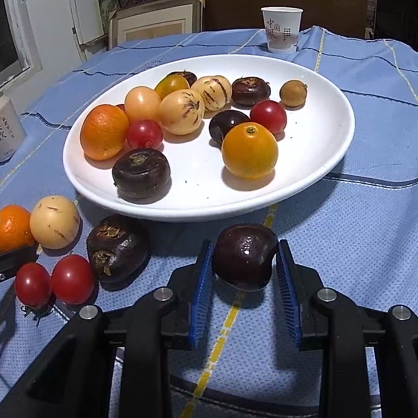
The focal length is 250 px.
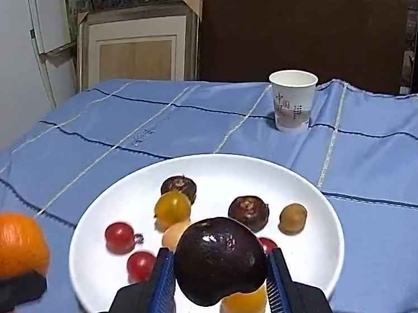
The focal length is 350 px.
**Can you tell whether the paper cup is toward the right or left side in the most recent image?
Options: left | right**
right

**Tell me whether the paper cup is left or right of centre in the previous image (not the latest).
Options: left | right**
right

